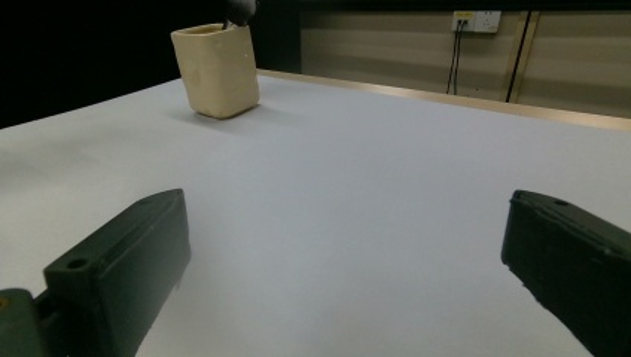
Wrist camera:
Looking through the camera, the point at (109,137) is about 413 mm away.
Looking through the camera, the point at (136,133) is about 420 mm away.
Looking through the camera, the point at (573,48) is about 1141 mm away.
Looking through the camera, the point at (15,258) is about 232 mm away.
